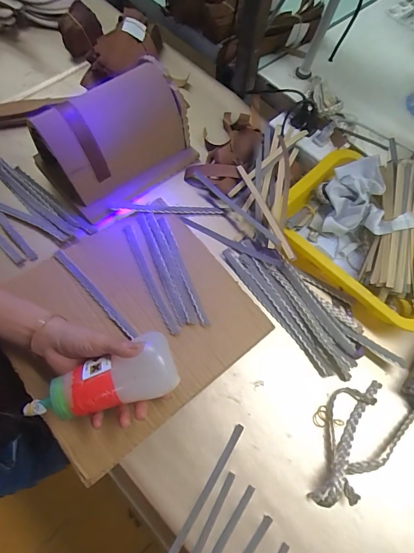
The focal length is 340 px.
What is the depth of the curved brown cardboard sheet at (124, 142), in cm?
50.3
